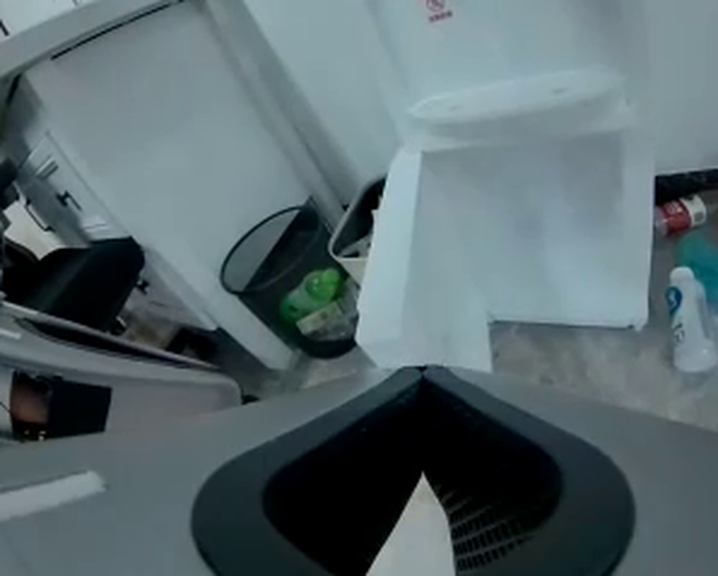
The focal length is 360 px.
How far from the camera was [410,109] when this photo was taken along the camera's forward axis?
37.3 centimetres

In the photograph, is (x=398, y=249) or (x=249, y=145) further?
(x=249, y=145)

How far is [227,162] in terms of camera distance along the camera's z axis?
0.719 meters

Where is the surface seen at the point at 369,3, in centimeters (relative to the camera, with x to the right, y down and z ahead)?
(0.1, -28.4, 29.6)

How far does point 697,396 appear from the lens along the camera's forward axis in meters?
0.409

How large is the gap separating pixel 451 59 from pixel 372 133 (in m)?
0.424

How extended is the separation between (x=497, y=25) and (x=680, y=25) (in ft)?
1.223

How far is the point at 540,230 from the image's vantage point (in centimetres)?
45.5

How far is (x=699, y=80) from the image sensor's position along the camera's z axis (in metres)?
0.364

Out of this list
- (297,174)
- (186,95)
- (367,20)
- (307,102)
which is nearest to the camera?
(367,20)

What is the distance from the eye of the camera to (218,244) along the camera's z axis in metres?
0.735

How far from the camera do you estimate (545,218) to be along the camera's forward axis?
17.12 inches

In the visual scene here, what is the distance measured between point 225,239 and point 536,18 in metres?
0.682

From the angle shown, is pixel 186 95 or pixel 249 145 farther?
pixel 249 145

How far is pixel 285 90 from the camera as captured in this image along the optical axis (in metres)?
0.723

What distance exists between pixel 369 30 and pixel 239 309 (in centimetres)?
60.2

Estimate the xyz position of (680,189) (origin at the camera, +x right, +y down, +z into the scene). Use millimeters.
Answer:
(625, -156, 526)

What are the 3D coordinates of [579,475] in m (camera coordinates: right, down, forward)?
(0.036, 0.035, 0.056)

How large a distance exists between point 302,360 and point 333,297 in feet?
0.656

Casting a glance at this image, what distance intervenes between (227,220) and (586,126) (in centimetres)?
67.8

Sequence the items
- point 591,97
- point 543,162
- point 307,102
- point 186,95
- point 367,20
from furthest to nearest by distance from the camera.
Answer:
point 307,102 → point 186,95 → point 543,162 → point 367,20 → point 591,97

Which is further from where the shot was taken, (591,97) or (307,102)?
(307,102)

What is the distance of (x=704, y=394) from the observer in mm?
404
